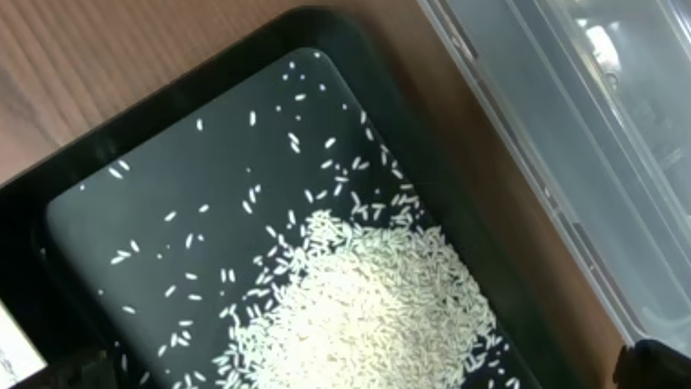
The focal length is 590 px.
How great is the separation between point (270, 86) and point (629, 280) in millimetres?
213

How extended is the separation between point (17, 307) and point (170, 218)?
0.073 metres

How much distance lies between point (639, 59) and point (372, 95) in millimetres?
158

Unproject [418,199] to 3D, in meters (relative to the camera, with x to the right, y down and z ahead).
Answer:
(0.038, 0.003, 0.307)

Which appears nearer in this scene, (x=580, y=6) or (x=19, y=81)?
(x=19, y=81)

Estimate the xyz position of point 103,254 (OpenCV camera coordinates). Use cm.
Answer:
(-11.4, 2.8, 28.2)

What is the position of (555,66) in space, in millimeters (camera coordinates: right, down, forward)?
(87, -53, 240)

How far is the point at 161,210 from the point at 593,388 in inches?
9.83

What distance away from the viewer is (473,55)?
30.6 centimetres

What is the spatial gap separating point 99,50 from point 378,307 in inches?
7.31

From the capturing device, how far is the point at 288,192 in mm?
295

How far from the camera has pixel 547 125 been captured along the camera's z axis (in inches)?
11.10

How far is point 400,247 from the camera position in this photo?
30.6 cm

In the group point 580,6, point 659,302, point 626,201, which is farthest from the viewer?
point 580,6

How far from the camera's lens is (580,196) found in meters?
0.299

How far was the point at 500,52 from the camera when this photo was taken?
281 mm

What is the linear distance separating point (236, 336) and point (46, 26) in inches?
6.80

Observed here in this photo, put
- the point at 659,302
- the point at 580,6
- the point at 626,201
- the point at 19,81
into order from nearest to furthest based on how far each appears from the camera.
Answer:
1. the point at 626,201
2. the point at 19,81
3. the point at 659,302
4. the point at 580,6

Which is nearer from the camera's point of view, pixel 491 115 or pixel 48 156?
pixel 48 156

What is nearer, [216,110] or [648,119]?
[216,110]

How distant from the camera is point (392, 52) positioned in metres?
0.305

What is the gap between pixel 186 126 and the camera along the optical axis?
0.285 metres

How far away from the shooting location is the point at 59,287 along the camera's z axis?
0.914ft
